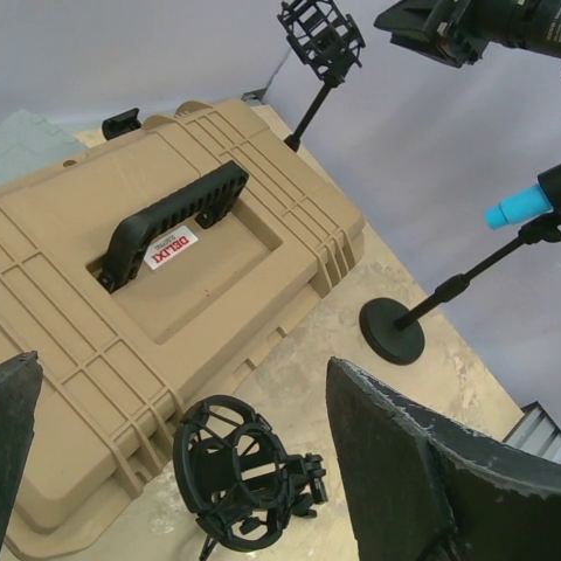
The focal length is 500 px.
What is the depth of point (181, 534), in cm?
49.7
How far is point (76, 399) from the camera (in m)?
0.307
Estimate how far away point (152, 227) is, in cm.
34.1
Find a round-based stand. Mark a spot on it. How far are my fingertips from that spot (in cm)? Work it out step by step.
Where the fingertips would meet: at (184, 367), depth: about 14.8 cm
Round-based stand: at (397, 345), depth: about 73.6 cm
Ahead = object depth - fingertip depth = 73.6 - 14.8 = 58.8 cm
Right of the fingertips: about 28.2 cm
Down from the fingertips: about 6.4 cm
Total distance = sqrt(ahead^2 + right^2 + down^2) = sqrt(58.8^2 + 28.2^2 + 6.4^2) = 65.5 cm
